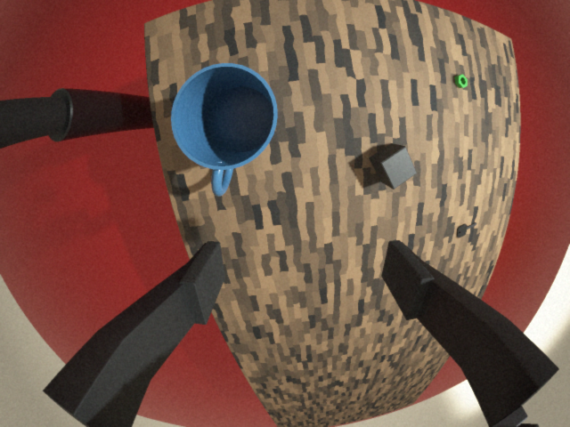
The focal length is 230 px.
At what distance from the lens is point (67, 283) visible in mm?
1303

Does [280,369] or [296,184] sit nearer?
[296,184]

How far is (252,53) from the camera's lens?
0.750 feet

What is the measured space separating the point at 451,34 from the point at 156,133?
0.469 meters

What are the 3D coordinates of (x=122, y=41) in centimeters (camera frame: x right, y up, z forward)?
(-85.9, 91.0, 73.4)

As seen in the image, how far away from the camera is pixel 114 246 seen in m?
1.175

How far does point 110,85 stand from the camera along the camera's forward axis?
82.4 centimetres

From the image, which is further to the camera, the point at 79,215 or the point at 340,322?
the point at 79,215

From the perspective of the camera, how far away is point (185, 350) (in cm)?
157.2

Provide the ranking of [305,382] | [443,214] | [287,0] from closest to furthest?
[287,0] < [443,214] < [305,382]

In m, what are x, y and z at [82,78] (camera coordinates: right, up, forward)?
(-1.172, 0.780, 0.773)

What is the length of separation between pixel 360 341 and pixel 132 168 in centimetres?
124.8

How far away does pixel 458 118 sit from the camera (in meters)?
0.261

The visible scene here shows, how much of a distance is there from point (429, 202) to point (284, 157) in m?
0.239

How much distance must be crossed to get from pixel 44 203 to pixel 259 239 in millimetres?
1910

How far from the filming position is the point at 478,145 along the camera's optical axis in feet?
0.908

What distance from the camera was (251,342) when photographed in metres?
0.411
